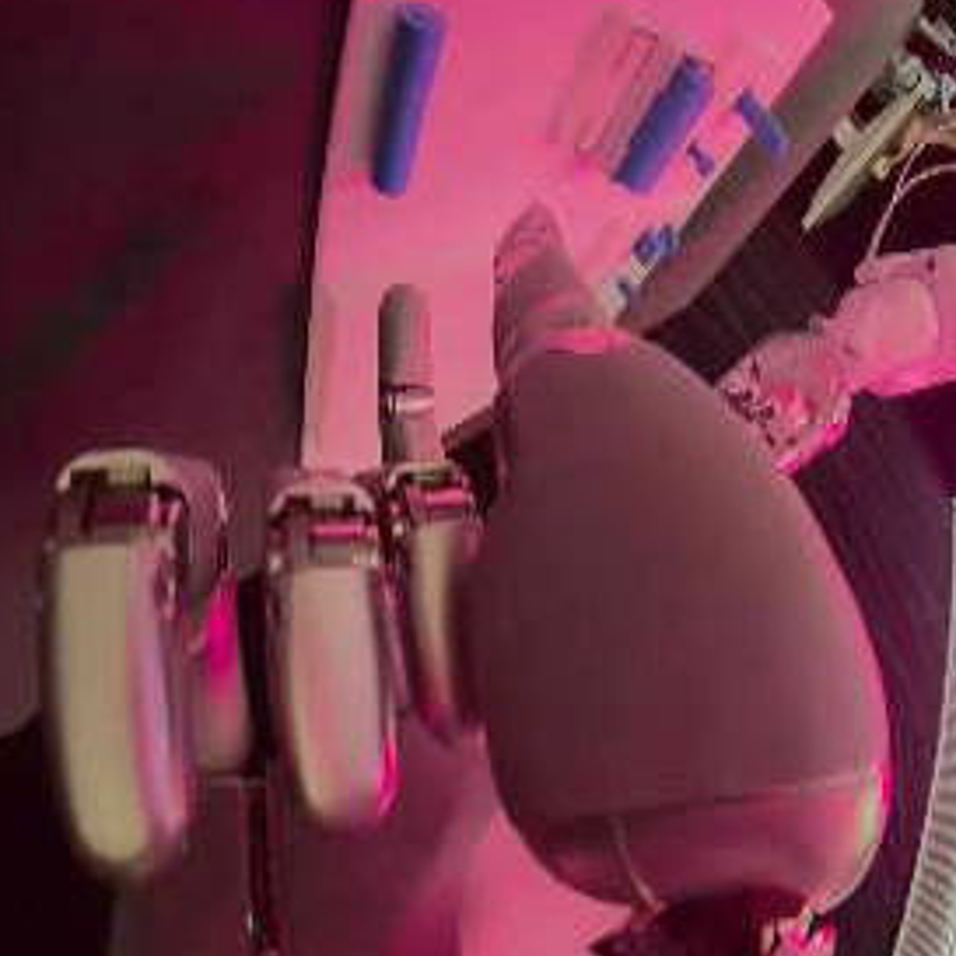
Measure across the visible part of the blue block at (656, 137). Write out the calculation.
Physical size ≈ 6.4 cm
Endpoints: (624, 187), (706, 64)
Size in pixels = √((706 − 624)² + (187 − 64)²) = 148 px
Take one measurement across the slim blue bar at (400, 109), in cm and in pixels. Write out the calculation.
Physical size ≈ 5.0 cm
Endpoints: (384, 194), (422, 5)
Size in pixels = √((422 − 384)² + (194 − 5)²) = 193 px
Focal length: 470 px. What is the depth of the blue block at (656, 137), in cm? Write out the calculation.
Depth = focal length × physical size / size in pixels = 470 × 6.4 / 148 = 20.3 cm
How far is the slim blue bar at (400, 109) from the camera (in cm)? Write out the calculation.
Depth = focal length × physical size / size in pixels = 470 × 5.0 / 193 = 12.2 cm
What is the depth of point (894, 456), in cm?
200.3
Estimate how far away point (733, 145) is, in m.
0.348
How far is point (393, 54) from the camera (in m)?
0.117
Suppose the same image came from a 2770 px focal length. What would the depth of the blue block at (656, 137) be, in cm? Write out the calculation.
Depth = focal length × physical size / size in pixels = 2770 × 6.4 / 148 = 119.8 cm
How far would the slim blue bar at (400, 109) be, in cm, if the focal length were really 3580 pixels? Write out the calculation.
Depth = focal length × physical size / size in pixels = 3580 × 5.0 / 193 = 92.7 cm
